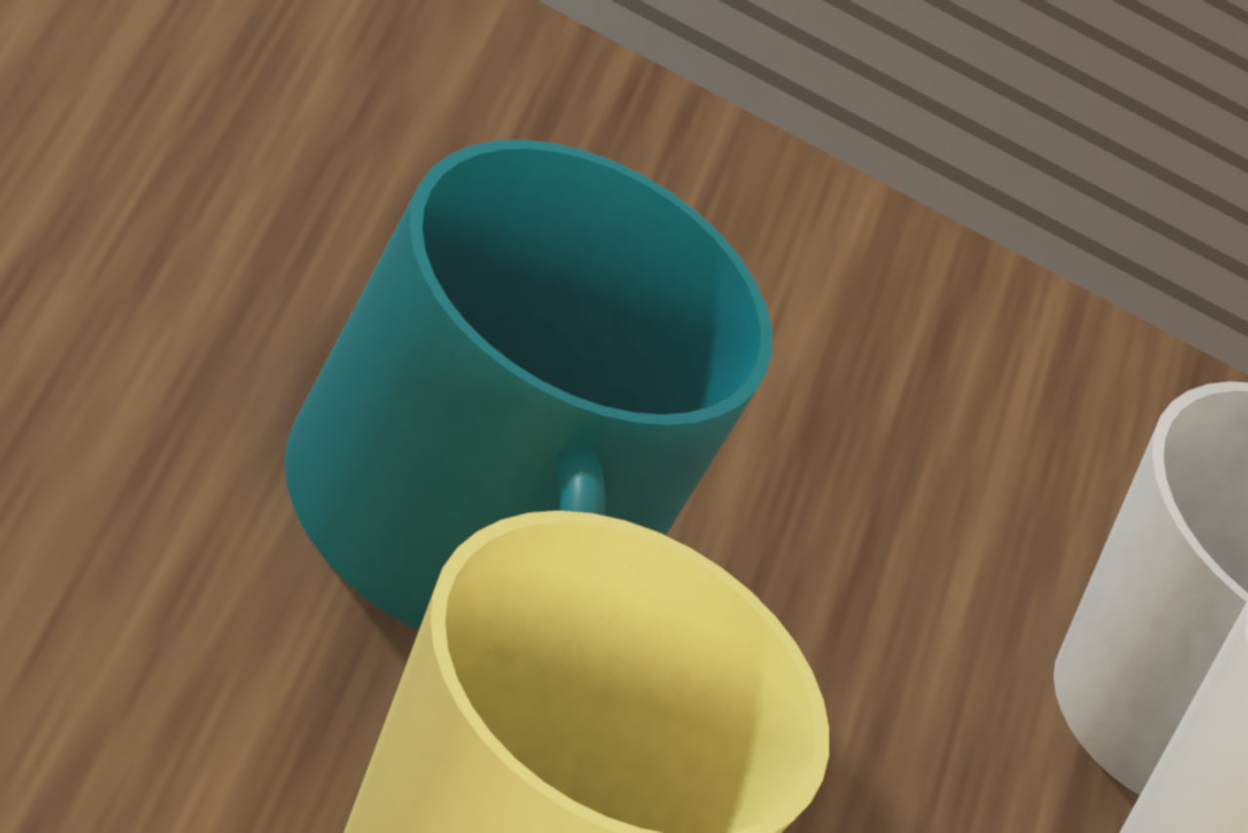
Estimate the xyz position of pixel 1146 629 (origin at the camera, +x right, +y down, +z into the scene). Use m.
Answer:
(0.125, 0.051, 0.999)

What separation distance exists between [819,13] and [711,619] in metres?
1.887

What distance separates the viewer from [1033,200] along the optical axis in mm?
2672

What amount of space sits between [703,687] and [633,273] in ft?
0.518

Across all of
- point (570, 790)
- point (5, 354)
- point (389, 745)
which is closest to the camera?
point (389, 745)

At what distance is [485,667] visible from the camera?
86.8 cm

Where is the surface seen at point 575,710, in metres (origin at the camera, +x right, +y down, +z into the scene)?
(-0.010, 0.062, 0.880)

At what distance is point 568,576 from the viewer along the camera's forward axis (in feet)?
2.820

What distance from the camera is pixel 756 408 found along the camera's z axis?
3.514ft

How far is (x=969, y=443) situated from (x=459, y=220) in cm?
18.3

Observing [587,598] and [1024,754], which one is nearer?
[587,598]

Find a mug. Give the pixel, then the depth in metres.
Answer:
[565, 312], 1.008 metres

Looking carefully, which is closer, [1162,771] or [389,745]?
[389,745]

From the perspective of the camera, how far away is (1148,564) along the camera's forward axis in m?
0.994

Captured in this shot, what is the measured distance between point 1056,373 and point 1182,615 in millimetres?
161

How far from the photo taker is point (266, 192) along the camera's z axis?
105.0 centimetres

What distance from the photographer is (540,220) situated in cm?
99.0

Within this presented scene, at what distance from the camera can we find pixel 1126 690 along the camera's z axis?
101.2 cm
